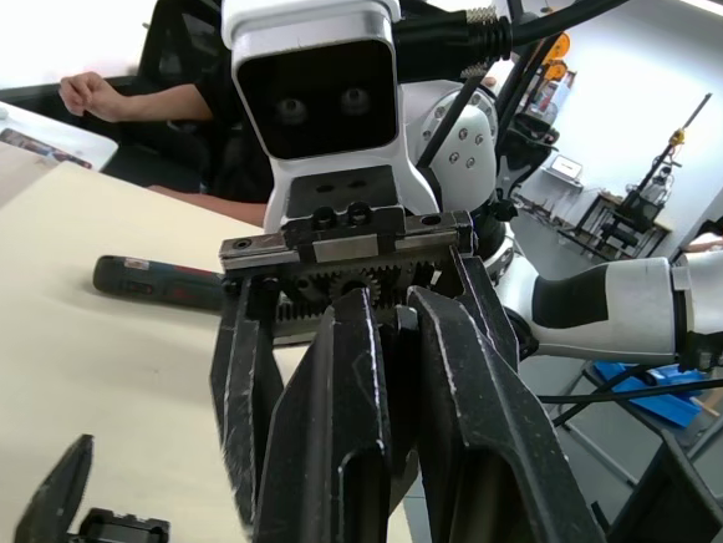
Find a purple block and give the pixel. no purple block in this image
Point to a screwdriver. <157, 283>
